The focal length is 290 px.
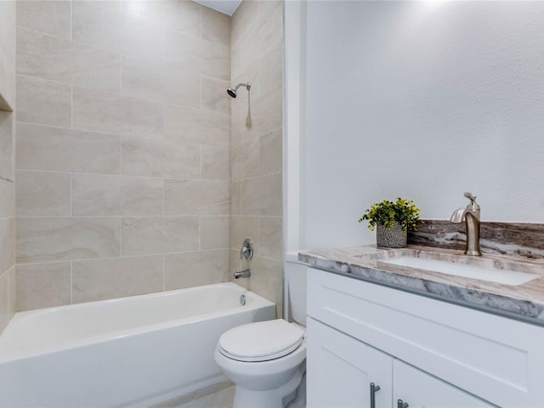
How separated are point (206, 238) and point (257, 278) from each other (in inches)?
22.0

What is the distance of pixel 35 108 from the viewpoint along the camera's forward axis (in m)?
1.76

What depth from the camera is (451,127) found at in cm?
115

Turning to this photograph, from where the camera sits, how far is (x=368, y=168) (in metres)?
1.48

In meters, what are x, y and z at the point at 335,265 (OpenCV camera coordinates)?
(0.19, 0.19, 0.89)

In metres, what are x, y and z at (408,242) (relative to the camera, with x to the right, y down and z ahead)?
(0.58, 0.17, 1.25)

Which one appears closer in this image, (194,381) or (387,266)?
(387,266)

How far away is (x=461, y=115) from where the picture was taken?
1.12 meters

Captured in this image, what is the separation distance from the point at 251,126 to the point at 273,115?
30cm

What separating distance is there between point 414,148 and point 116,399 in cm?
181

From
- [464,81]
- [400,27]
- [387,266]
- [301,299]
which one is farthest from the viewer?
[301,299]

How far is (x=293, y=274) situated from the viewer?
1665mm

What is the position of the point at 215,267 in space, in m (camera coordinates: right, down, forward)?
(-0.47, 0.53, 2.41)

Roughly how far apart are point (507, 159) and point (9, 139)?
7.75 feet

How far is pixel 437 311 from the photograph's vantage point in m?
0.66

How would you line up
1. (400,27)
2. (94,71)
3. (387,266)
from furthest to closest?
(94,71) > (400,27) > (387,266)

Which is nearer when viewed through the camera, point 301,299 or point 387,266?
point 387,266

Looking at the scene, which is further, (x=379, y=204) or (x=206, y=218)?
(x=206, y=218)

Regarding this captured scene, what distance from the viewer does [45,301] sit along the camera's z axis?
1797mm

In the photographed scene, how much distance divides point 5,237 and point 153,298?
95cm

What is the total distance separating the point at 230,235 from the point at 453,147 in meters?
1.77

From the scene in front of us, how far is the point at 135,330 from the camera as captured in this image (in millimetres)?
1469

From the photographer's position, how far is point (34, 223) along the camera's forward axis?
1.77 m
